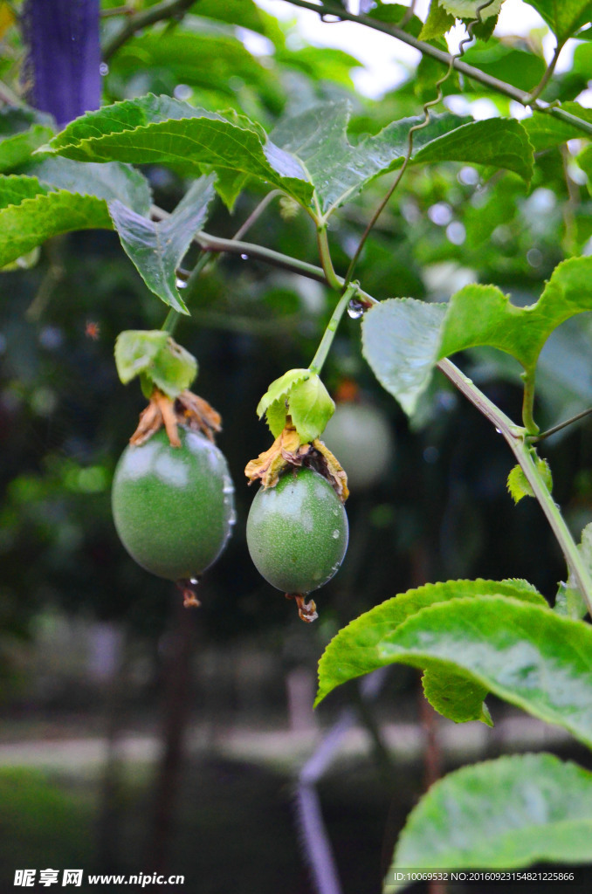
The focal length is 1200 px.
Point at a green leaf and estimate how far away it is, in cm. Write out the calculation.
Pixel: (181, 142)
Edge pixels: (68, 124), (300, 165)
Apparent size = √((300 − 68)² + (165 − 124)²) = 236 px
Actual size ≈ 7.8 cm
Depth = focal length × actual size / apparent size = 1200 × 7.8 / 236 = 39.7 cm
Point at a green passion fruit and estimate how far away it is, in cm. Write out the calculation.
Pixel: (173, 505)
Edge pixels: (161, 429), (176, 580)
Apparent size = √((176 − 161)² + (580 − 429)²) = 152 px
Actual size ≈ 5.8 cm
Depth = focal length × actual size / apparent size = 1200 × 5.8 / 152 = 45.8 cm
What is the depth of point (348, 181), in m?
0.436
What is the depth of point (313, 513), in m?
0.408
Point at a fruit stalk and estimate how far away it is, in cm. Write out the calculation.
Pixel: (332, 329)
Edge pixels: (312, 372), (354, 283)
Apparent size = √((354 − 312)² + (372 − 283)²) = 98 px
Actual size ≈ 3.2 cm
Depth = focal length × actual size / apparent size = 1200 × 3.2 / 98 = 39.2 cm
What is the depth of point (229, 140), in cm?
39.2
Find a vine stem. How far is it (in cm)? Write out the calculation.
Pixel: (206, 256)
Edge pixels: (161, 327), (271, 189)
Apparent size = √((271 − 161)² + (327 − 189)²) = 176 px
Actual size ≈ 6.9 cm
Depth = focal length × actual size / apparent size = 1200 × 6.9 / 176 = 47.0 cm
